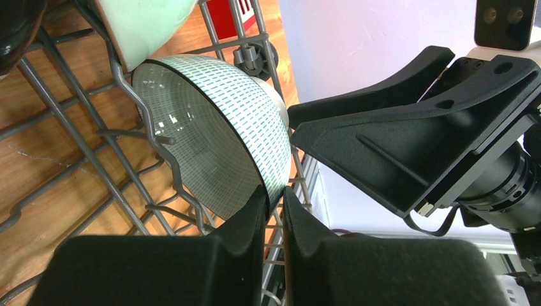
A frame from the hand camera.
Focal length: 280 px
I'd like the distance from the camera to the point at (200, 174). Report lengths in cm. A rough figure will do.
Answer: 18 centimeters
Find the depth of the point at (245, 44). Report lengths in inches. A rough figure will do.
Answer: 7 inches
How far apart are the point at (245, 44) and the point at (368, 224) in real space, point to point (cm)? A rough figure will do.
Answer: 70 centimeters
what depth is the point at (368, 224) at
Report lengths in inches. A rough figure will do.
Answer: 30 inches
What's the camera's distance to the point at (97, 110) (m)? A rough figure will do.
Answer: 0.16 meters
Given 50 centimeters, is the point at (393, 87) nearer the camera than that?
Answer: yes
